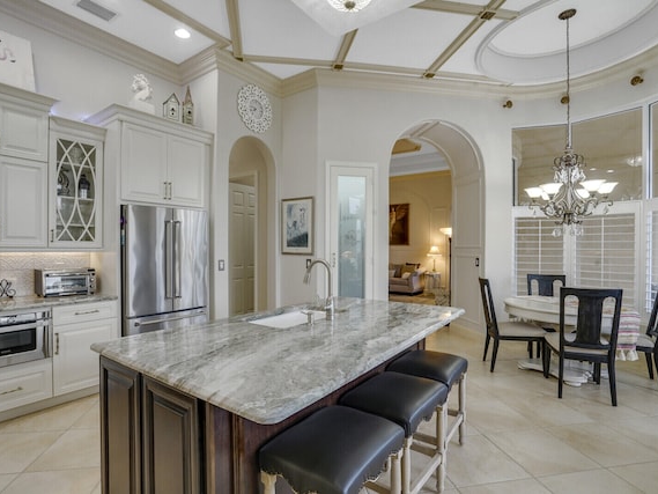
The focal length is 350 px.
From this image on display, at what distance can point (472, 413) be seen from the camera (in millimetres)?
2834

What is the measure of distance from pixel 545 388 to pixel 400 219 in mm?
7105

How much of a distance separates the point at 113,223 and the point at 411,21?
3.34m

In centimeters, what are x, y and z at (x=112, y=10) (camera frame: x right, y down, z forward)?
(-194, -211, 311)

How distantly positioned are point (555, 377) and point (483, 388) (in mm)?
861

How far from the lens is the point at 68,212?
3156mm

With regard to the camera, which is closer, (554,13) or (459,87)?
(554,13)

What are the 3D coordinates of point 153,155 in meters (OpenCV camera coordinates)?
(-1.72, -0.89, 3.41)

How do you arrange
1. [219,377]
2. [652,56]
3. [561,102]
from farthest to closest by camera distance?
1. [561,102]
2. [652,56]
3. [219,377]

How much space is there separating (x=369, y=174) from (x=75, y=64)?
3.34 m

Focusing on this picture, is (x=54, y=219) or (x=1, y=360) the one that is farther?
(x=54, y=219)

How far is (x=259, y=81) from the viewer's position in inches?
172

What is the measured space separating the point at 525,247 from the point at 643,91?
2.19 m

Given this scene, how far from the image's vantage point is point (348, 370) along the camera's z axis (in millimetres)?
1294

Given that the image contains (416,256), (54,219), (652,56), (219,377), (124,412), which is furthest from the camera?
(416,256)

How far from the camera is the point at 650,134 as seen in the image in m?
4.24

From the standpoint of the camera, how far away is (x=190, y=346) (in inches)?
60.7

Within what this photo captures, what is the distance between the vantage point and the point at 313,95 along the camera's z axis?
447cm

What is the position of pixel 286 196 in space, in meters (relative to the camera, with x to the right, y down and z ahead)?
(-0.57, -0.68, 4.70)

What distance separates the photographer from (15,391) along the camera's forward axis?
2.65 metres

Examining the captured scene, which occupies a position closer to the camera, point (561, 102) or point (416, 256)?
point (561, 102)

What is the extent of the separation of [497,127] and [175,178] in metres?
4.29

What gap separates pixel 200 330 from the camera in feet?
6.05
